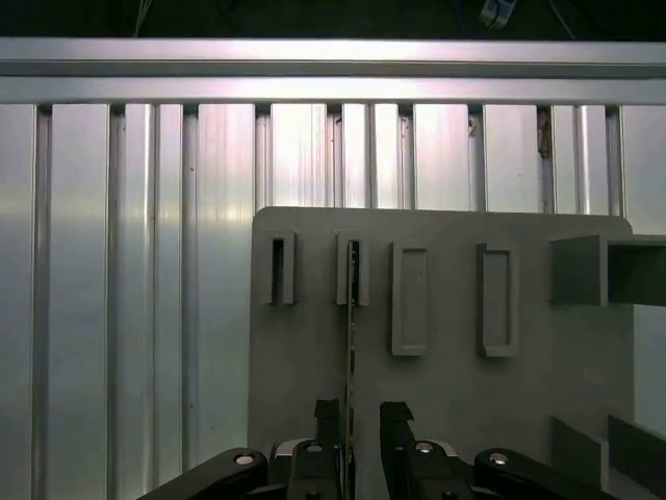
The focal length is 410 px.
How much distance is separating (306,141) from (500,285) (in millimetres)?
128

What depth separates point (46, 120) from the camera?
22.7cm

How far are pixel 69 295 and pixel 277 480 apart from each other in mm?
176

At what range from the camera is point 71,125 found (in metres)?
0.224

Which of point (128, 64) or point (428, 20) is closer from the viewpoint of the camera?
point (128, 64)

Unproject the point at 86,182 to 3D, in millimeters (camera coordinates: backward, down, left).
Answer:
(-223, -40, 134)

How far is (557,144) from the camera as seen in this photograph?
0.232 meters

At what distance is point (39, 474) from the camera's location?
0.217 metres

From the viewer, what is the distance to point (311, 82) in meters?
0.229

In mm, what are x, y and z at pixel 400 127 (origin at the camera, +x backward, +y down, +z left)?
(-232, -72, -39)

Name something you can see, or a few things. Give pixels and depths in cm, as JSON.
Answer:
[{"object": "grey fixture plate", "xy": [449, 384], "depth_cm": 21.7}, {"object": "small grey fixture block", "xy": [352, 269], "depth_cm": 19.9}, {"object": "ribbed aluminium desk", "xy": [125, 260], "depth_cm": 22.3}]

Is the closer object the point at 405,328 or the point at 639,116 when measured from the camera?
the point at 405,328

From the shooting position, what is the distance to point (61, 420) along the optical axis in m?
0.217

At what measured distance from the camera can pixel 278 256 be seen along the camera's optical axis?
7.93 inches

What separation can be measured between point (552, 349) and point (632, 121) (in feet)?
0.456

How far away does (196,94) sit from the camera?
0.743 ft

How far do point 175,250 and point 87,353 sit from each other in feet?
0.235
